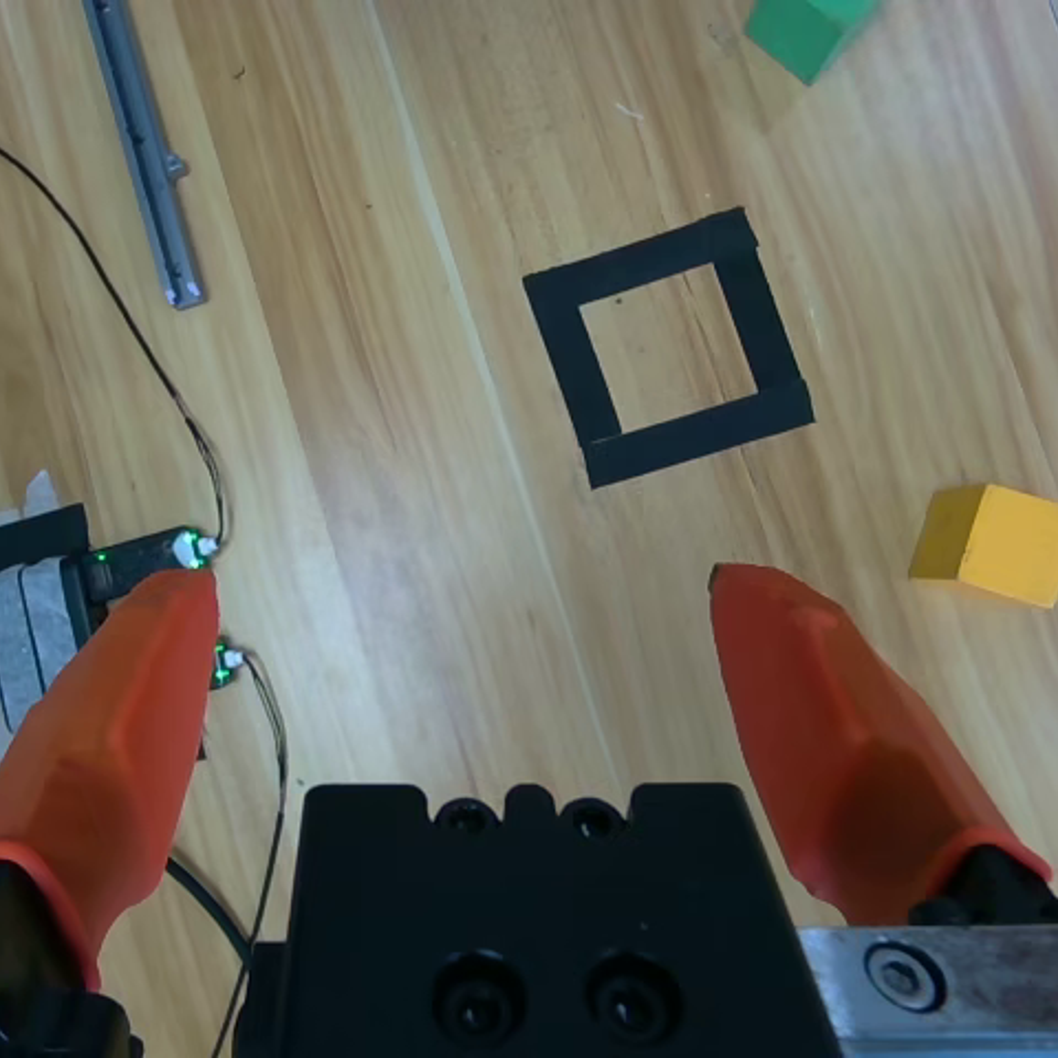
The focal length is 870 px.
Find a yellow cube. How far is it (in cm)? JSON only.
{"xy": [995, 545], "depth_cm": 33.3}
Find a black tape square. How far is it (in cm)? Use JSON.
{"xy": [668, 344], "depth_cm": 38.6}
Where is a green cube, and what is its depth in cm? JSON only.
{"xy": [805, 34], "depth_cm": 36.1}
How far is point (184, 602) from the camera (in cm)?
12.7
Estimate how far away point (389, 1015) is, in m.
0.063
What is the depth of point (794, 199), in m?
0.383
